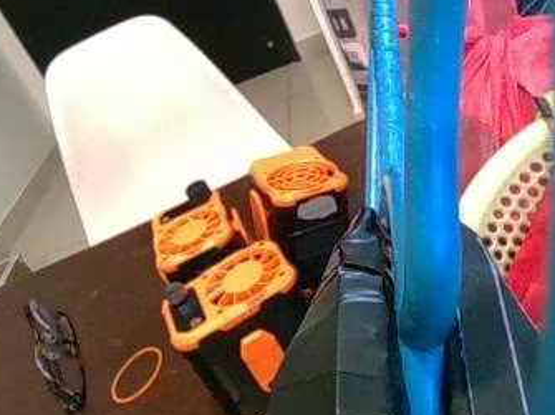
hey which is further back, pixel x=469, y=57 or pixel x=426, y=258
Pixel x=469, y=57

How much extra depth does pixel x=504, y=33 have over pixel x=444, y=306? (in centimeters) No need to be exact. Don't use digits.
Thirty-nine centimetres

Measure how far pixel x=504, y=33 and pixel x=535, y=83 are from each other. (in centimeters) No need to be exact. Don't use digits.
Five centimetres

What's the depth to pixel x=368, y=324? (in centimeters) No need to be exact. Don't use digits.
Seven centimetres

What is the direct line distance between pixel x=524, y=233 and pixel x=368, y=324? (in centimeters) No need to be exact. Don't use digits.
Thirty-two centimetres

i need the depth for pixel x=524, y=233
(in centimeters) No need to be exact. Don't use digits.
Thirty-seven centimetres

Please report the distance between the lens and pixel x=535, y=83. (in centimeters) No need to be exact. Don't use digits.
Forty-three centimetres

